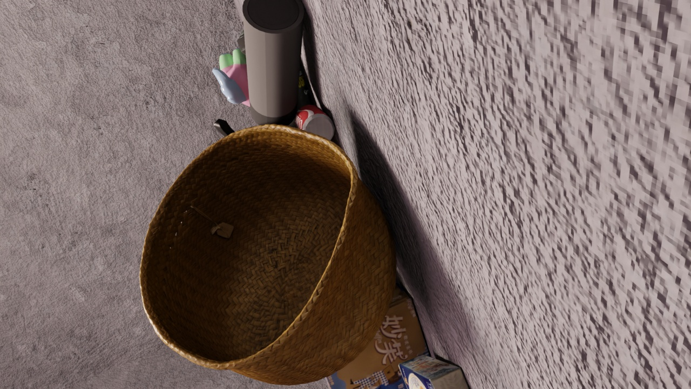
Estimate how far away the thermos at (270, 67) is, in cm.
92.4
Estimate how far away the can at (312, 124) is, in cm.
83.4
